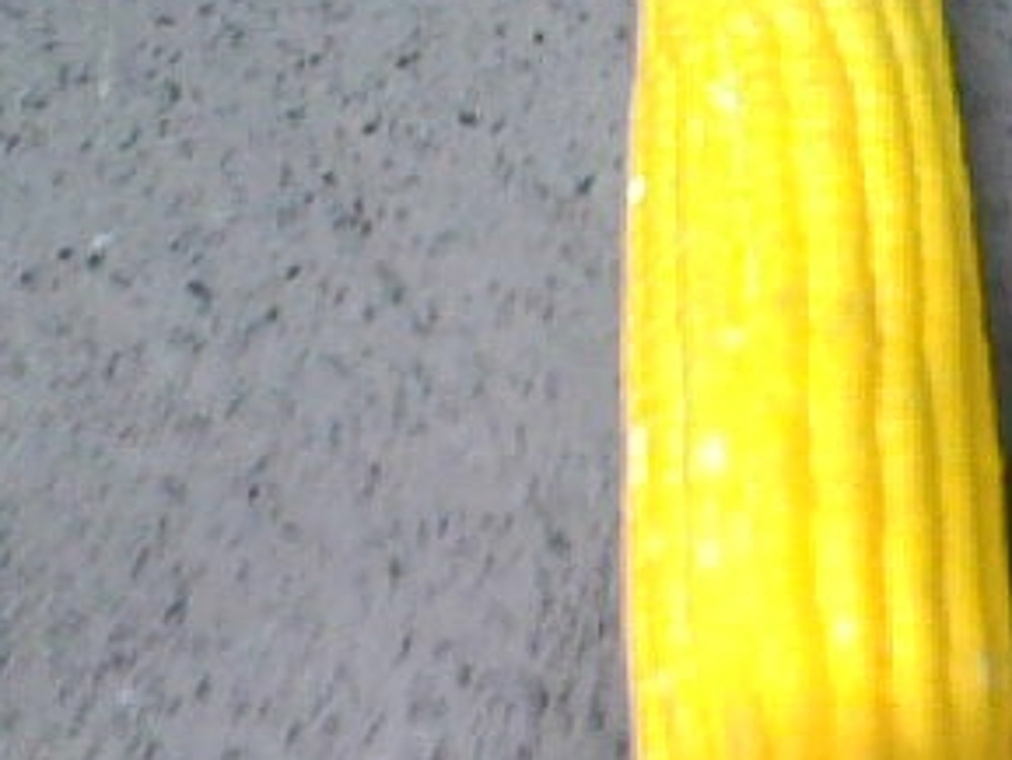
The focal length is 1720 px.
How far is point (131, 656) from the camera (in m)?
0.261
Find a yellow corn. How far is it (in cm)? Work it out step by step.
Pixel: (810, 481)
Endpoints: (623, 344), (983, 315)
Span in pixels = √((983 - 623)² + (344 - 315)²) = 361 px
Actual span ≈ 4.8 cm
Distance from the camera = focal length · actual span / span in pixels = 1720 · 4.8 / 361 = 22.9 cm
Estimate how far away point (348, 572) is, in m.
0.262
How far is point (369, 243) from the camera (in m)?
0.274
